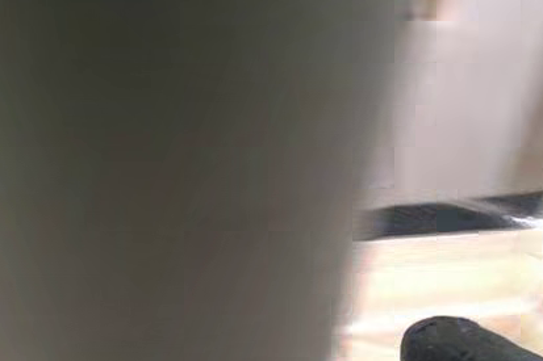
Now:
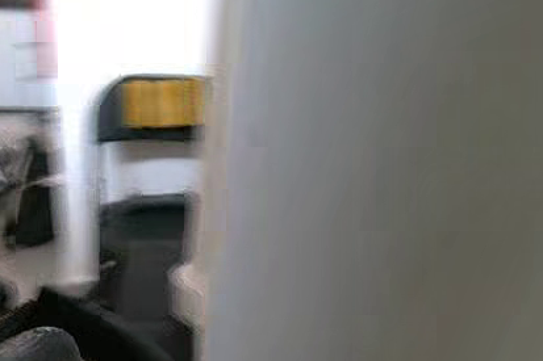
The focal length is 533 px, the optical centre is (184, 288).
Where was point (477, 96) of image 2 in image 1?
out of view
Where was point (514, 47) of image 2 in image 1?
out of view
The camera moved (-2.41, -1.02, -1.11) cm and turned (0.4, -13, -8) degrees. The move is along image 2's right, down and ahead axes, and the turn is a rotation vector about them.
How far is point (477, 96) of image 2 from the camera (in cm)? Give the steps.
In image 1: out of view, so can't triangulate
Depth by eye ≈ 3.7 cm
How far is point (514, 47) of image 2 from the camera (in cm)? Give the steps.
In image 1: out of view, so can't triangulate
Depth by eye ≈ 3.5 cm
